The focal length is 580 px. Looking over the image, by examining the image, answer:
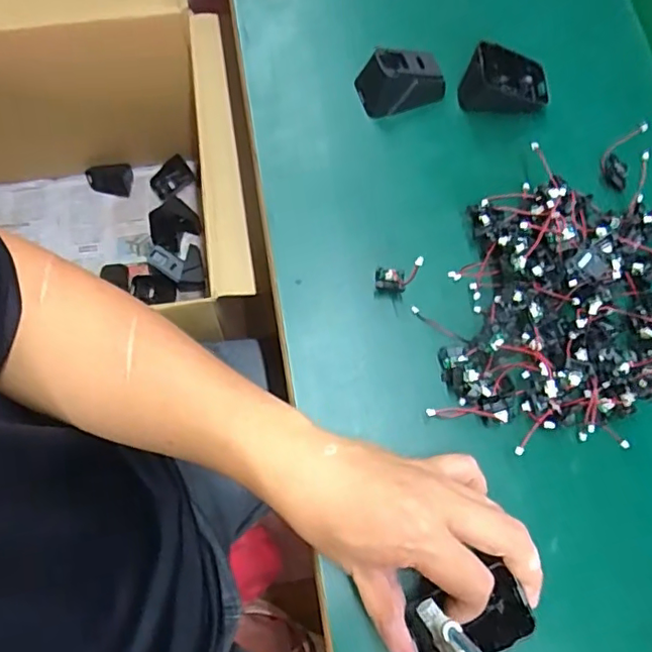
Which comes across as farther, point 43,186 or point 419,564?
point 43,186

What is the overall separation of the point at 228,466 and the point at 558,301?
250 millimetres

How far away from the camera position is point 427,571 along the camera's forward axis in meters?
0.313

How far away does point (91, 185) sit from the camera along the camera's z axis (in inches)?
35.79

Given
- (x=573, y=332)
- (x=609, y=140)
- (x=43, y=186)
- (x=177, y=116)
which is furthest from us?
(x=43, y=186)

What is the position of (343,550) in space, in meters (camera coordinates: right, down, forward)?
(0.010, 0.127, 0.327)

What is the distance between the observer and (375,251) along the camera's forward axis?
1.438ft

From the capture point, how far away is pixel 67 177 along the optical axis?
888 millimetres

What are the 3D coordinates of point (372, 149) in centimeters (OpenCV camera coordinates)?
(3.8, -14.2, 46.3)

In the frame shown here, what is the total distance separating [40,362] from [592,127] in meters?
0.437

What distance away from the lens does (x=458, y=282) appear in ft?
1.391

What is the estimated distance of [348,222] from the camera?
44.5 cm

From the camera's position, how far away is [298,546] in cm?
103.5

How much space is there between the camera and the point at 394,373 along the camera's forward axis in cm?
41.1

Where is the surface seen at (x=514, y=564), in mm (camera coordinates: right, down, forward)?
(106, 134, 328)

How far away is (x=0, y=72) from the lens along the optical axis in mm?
663

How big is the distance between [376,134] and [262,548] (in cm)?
78.6

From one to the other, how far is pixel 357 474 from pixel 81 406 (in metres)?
0.174

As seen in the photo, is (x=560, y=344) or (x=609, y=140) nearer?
(x=560, y=344)

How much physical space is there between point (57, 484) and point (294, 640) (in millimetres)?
758

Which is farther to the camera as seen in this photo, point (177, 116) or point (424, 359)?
point (177, 116)

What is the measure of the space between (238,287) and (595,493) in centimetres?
35.7

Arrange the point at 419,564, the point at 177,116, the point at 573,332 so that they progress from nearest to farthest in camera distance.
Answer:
the point at 419,564
the point at 573,332
the point at 177,116
